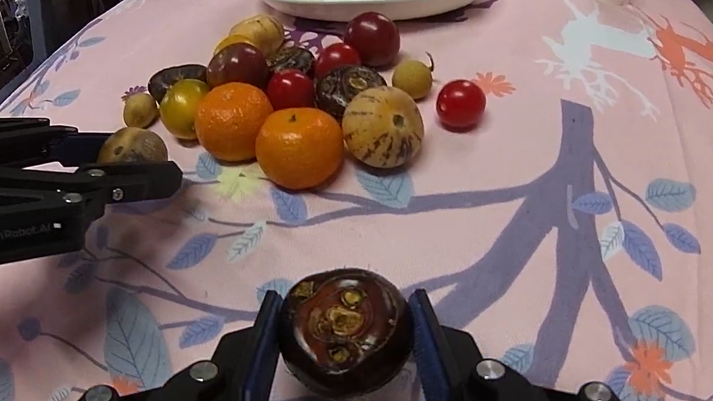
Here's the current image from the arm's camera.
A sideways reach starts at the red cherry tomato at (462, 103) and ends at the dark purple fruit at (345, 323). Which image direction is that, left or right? Left.
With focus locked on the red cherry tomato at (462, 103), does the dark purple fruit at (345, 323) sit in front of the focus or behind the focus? In front of the focus.
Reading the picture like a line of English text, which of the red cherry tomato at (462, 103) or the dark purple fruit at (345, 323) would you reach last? The red cherry tomato.
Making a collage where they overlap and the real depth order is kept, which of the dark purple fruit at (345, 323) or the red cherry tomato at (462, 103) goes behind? The red cherry tomato.
